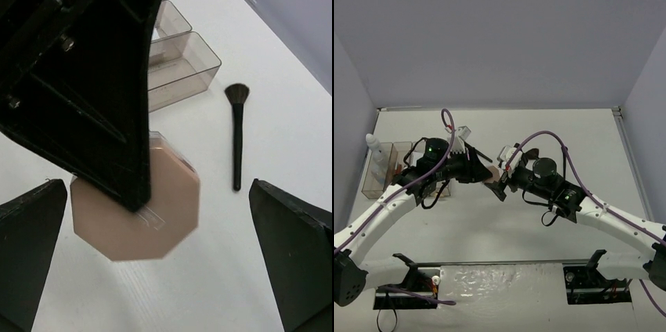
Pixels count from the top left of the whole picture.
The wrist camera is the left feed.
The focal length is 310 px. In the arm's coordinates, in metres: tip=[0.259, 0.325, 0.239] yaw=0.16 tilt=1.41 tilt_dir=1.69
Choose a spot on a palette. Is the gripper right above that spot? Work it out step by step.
Palette: pixel (166, 218)
Going straight down, the gripper lands at: (155, 185)
Offset right in the image ~ 0.008 m
Offset up in the image ~ -0.011 m
Image right, in the arm's axes = (cos(yaw), sin(yaw)) = (cos(0.16), sin(0.16)) = (0.987, 0.159)
Image up, in the arm's axes = (-sin(yaw), cos(yaw)) = (-0.159, 0.987)
Move = offset right * image right + offset up * image up = 0.008 * (0.987, 0.159) + (-0.011) * (-0.159, 0.987) = (0.010, -0.010) m
Goal = tip + move = (0.259, 0.325) + (0.010, -0.010) = (0.269, 0.315) m
Length of the move = sqrt(0.010**2 + (-0.010)**2) = 0.014 m
Lined up (within 0.02 m)? 0.014 < 0.02, so yes
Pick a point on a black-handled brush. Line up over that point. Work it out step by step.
Black-handled brush: pixel (236, 140)
Going straight down, the gripper lands at: (155, 185)
Offset right in the image ~ 0.171 m
Offset up in the image ~ 0.184 m
Image right, in the arm's axes = (cos(yaw), sin(yaw)) = (cos(0.16), sin(0.16)) = (0.987, 0.159)
Image up, in the arm's axes = (-sin(yaw), cos(yaw)) = (-0.159, 0.987)
Move = offset right * image right + offset up * image up = 0.171 * (0.987, 0.159) + 0.184 * (-0.159, 0.987) = (0.140, 0.209) m
Goal = tip + move = (0.259, 0.325) + (0.140, 0.209) = (0.399, 0.534) m
Length of the move = sqrt(0.140**2 + 0.209**2) = 0.252 m
Lined up before the move (within 0.02 m)? 0.252 >= 0.02, so no
